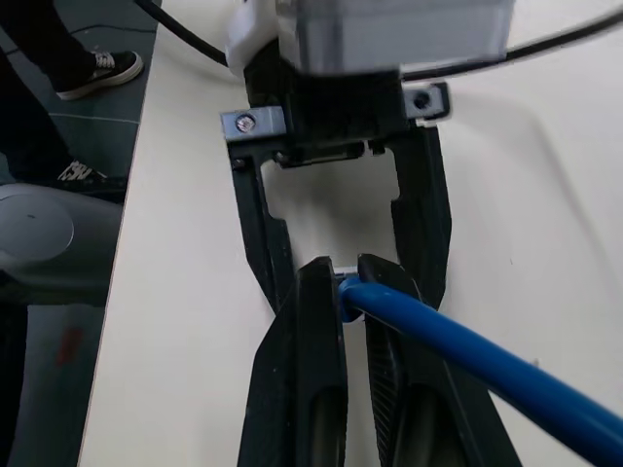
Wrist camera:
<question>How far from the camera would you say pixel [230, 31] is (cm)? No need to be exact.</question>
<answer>About 13 centimetres.</answer>
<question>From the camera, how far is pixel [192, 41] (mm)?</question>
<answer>Roughly 206 millimetres from the viewpoint.</answer>
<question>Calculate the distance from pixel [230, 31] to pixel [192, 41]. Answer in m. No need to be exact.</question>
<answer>I'd say 0.10 metres.</answer>
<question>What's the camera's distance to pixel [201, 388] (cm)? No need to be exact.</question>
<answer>Around 15 centimetres.</answer>
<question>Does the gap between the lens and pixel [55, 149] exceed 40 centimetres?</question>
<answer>yes</answer>
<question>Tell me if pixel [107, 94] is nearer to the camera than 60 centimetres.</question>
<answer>no</answer>
